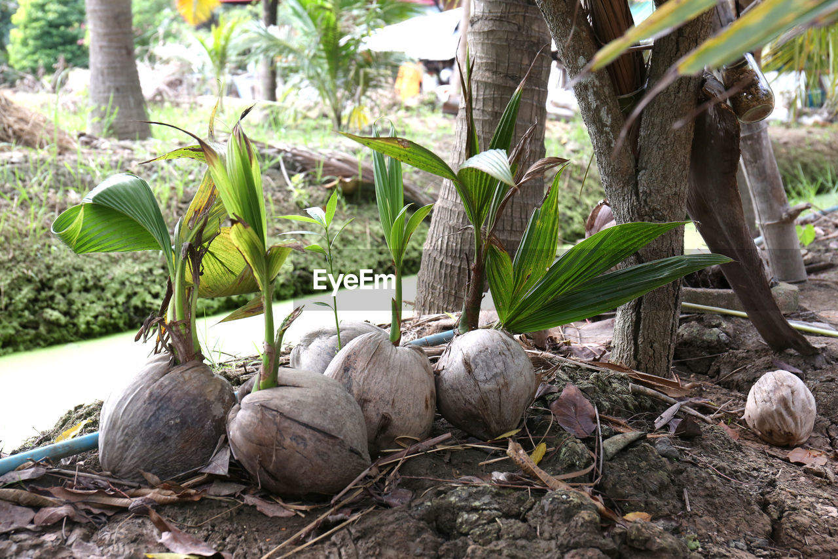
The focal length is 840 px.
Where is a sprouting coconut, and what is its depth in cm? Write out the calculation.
Location: (521, 276)
Edges: (518, 421), (524, 78)
Size in the image = sqrt((524 - 518)^2 + (421 - 78)^2) = 343 px
Physical size ≈ 62.9 cm
Distance from the camera = focal length * physical size / size in the image = 840 * 62.9 / 343 = 154.0 cm
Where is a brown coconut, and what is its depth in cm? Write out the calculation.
Location: (299, 436)
Edges: (227, 422), (366, 449)
Size in the image = sqrt((366 - 227)^2 + (449 - 422)^2) = 142 px
Physical size ≈ 22.1 cm
Distance from the camera = focal length * physical size / size in the image = 840 * 22.1 / 142 = 130.7 cm
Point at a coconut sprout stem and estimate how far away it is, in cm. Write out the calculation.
Location: (269, 344)
Edges: (267, 388), (270, 282)
Size in the image = sqrt((270 - 267)^2 + (388 - 282)^2) = 106 px
Physical size ≈ 16.9 cm
Distance from the camera = focal length * physical size / size in the image = 840 * 16.9 / 106 = 133.9 cm
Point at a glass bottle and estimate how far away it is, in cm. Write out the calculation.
Location: (748, 89)
Edges: (738, 59), (760, 120)
Size in the image = sqrt((760 - 738)^2 + (120 - 59)^2) = 65 px
Physical size ≈ 12.5 cm
Distance from the camera = focal length * physical size / size in the image = 840 * 12.5 / 65 = 161.5 cm
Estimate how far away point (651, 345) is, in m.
1.782
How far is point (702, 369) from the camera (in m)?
2.066
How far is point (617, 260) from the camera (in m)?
1.575
